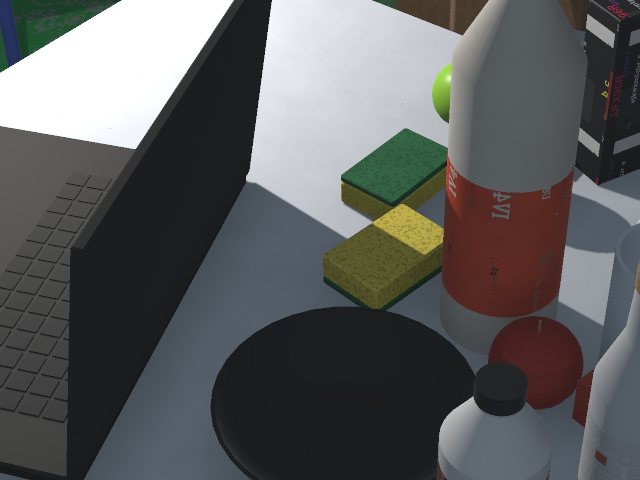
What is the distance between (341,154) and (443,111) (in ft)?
0.32

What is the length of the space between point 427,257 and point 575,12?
166.1 centimetres

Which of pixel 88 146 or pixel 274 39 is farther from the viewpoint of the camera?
pixel 274 39

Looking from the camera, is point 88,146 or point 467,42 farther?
point 88,146

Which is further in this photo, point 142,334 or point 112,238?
point 142,334

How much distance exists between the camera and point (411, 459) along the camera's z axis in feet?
3.16

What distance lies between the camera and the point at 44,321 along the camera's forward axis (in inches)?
41.83

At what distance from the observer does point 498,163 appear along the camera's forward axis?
0.93 m

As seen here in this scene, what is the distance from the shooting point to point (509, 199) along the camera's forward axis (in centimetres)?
94.5

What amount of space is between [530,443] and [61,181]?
537mm

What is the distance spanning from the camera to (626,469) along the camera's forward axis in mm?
839

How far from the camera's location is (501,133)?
0.91 metres

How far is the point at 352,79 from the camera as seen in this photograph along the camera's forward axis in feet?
4.33

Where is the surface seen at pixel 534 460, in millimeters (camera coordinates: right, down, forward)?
(123, 127, 811)

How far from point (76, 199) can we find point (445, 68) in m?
0.34

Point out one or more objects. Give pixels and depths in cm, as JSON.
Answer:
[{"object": "bowl", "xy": [339, 397], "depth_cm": 100.8}]

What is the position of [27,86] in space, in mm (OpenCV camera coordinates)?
(-274, -144, 1321)

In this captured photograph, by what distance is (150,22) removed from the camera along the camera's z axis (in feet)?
4.60
